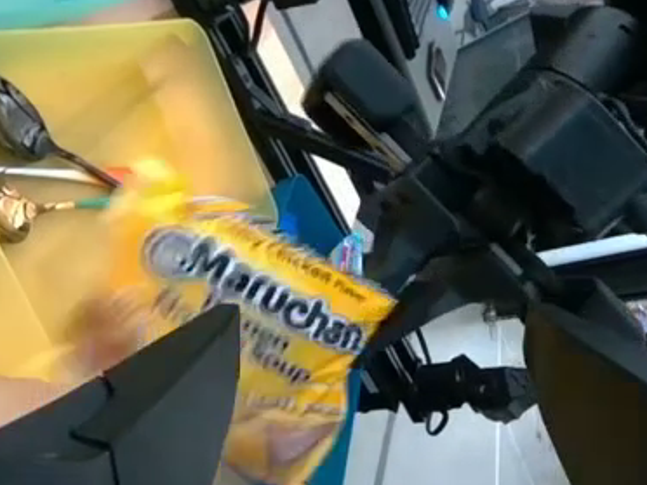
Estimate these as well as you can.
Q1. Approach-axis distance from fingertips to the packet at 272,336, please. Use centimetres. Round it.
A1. Projected onto the approach axis, the distance from the fingertips to the packet at 272,336 comes to 10 cm.

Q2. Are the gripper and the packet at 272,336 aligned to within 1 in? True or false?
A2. false

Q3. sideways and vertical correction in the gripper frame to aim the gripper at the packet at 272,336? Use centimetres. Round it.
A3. To center the packet at 272,336 on the tool axis, the gripper moves 4 cm left and 6 cm down.

